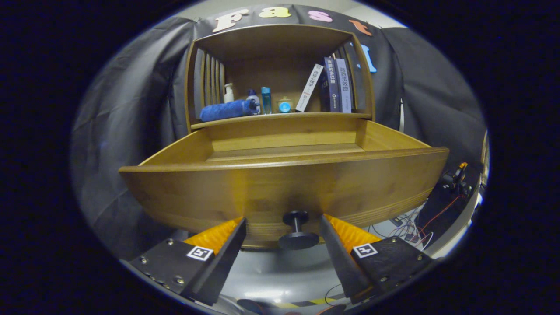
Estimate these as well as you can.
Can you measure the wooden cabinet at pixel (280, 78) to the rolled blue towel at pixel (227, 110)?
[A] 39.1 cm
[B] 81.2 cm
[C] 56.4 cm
A
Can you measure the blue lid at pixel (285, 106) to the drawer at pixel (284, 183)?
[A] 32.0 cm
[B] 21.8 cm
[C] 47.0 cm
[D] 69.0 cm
A
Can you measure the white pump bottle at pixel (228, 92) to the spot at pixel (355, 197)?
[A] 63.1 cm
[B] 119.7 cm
A
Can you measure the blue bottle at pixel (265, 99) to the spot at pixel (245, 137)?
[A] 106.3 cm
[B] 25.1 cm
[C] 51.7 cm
B
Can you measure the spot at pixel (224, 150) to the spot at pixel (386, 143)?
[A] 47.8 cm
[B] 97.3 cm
A
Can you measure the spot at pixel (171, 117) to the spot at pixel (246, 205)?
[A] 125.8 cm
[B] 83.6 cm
B
